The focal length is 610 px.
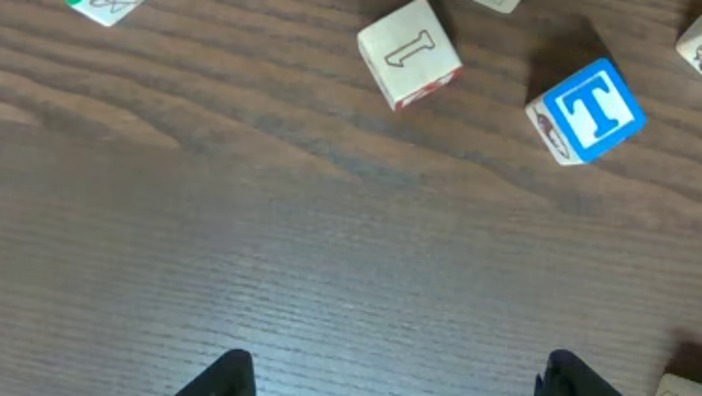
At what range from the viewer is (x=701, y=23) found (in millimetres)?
232

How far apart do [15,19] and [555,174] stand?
238 mm

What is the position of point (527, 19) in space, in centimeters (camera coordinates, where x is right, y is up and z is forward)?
(7.5, 7.6, 25.0)

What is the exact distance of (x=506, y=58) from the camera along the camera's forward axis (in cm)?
25.1

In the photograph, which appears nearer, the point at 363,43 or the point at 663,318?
the point at 363,43

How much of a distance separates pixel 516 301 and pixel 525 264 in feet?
0.053

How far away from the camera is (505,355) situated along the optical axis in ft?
0.835

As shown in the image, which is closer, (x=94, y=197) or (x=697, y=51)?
(x=697, y=51)

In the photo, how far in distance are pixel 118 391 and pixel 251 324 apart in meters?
0.063

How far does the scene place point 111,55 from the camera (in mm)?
261

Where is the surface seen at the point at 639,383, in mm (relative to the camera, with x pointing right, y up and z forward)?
(122, -79, 252)

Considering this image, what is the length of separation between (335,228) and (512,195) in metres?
0.076

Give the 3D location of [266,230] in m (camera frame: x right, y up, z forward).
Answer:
(-0.035, -0.013, 0.259)

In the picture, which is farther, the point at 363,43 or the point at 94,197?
the point at 94,197

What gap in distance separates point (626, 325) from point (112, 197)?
0.223 m

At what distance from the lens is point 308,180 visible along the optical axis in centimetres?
25.7

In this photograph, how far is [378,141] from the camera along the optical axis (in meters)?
0.255

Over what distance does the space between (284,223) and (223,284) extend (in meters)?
0.037

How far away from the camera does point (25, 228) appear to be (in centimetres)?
26.5

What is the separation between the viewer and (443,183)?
25.4 cm

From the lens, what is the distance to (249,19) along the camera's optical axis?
0.257m
